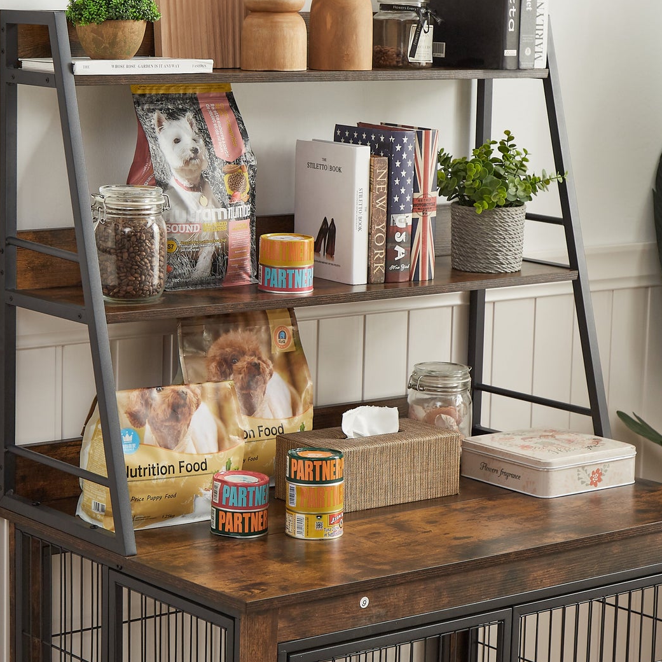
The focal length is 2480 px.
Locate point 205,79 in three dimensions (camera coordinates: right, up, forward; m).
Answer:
(-0.19, 0.39, 3.82)

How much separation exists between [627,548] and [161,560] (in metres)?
0.88

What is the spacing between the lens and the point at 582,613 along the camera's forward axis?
18.2 feet

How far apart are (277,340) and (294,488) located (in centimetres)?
69

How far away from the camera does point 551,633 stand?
508 cm

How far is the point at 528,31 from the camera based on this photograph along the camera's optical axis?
4444 mm

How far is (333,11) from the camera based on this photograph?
4.15 m

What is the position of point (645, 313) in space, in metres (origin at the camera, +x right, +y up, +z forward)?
(0.71, 0.04, 5.64)

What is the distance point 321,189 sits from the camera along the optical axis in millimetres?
4296

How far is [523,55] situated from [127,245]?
1003 mm

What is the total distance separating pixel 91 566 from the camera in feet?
14.2

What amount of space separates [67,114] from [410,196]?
87 cm

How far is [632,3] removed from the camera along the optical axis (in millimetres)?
5346

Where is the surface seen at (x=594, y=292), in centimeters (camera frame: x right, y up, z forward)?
(58, 8, 543)

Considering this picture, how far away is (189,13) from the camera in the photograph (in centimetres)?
413

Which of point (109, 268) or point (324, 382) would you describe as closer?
point (109, 268)

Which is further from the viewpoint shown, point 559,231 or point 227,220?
point 559,231

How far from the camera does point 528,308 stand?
5329 mm

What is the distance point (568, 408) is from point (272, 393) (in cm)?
70

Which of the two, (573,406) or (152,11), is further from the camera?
(573,406)

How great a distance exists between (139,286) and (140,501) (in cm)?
33
